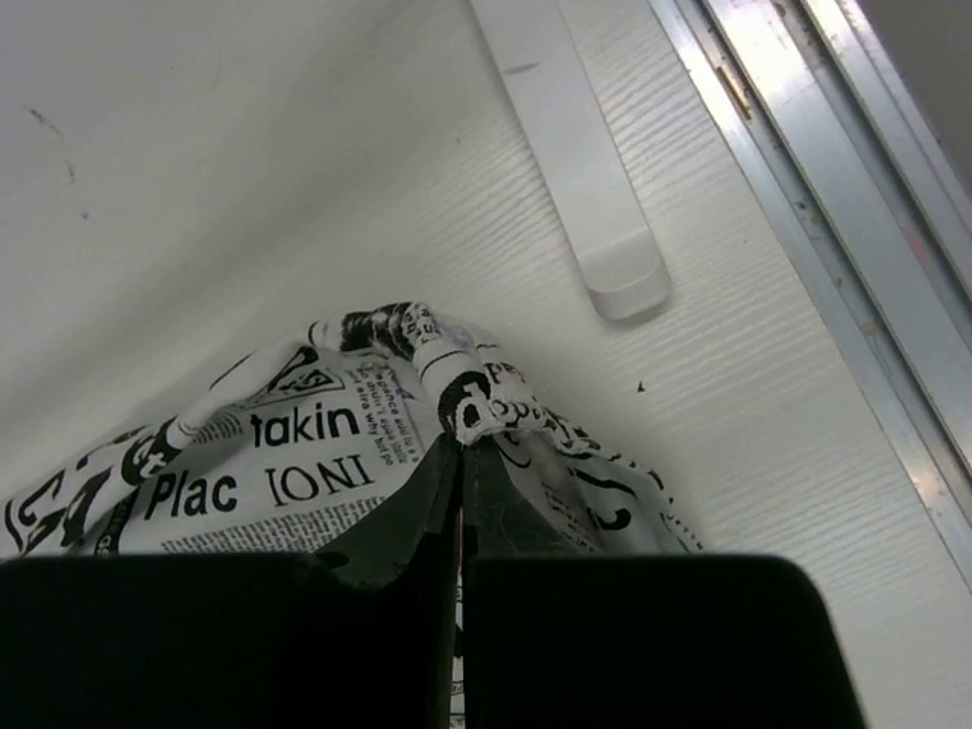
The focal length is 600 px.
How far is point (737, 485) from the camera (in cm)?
23.6
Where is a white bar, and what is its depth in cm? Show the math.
Pixel: (527, 37)
Edges: (537, 164), (609, 135)
Size in pixels = √((609 − 537)² + (164 − 135)²) = 78 px
True size ≈ 2.8 cm
Distance from the camera = focal length × true size / size in pixels = 600 × 2.8 / 78 = 21.5 cm
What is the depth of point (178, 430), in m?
0.250
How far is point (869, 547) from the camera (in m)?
0.227
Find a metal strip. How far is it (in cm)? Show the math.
Pixel: (839, 178)
Edges: (837, 233), (887, 205)
Size in pixels = √((887 − 837)² + (233 − 205)²) = 57 px
True size ≈ 2.1 cm
Distance from the camera = focal length × true size / size in pixels = 600 × 2.1 / 57 = 22.1 cm
